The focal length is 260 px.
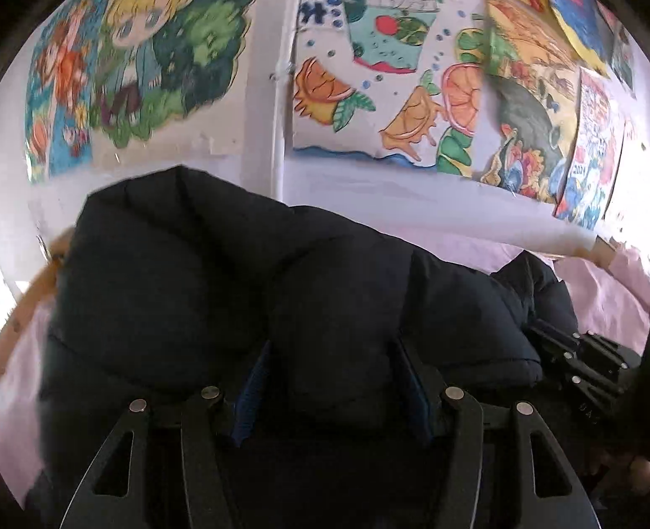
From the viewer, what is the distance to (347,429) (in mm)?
85

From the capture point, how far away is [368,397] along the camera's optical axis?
91 millimetres

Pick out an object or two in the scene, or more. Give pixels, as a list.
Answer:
- wooden bed rail [31,286]
- black puffer jacket [194,286]
- pink bed sheet [14,382]

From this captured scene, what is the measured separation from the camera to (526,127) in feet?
0.901

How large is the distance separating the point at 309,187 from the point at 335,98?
0.397 feet

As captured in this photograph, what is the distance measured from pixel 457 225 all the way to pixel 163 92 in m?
0.470

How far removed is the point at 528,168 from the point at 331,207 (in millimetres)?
357

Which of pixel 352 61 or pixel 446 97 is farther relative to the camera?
pixel 446 97

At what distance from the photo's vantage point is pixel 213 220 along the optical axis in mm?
130

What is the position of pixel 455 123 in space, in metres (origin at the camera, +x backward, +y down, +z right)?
(-0.279, -0.194, 0.176)

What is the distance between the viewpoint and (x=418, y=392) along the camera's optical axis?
0.246 ft

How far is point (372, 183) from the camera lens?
0.329 metres

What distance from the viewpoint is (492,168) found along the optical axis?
32.1cm

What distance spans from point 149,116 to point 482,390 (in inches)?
16.68

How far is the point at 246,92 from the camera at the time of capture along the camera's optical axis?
0.243 metres

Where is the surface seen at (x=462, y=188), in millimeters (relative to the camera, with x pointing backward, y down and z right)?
(-339, -118, 208)

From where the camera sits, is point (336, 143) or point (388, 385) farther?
point (336, 143)

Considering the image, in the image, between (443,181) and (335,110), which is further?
(443,181)
